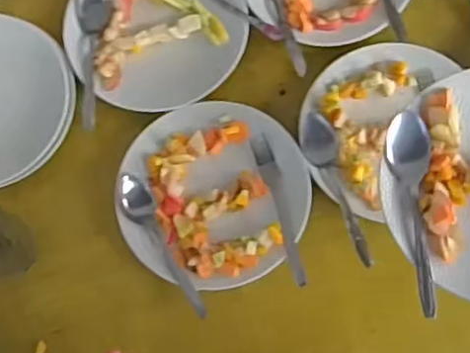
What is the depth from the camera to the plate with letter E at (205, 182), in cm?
67.9
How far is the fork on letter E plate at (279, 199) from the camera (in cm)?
67.4
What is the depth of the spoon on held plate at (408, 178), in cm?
52.6
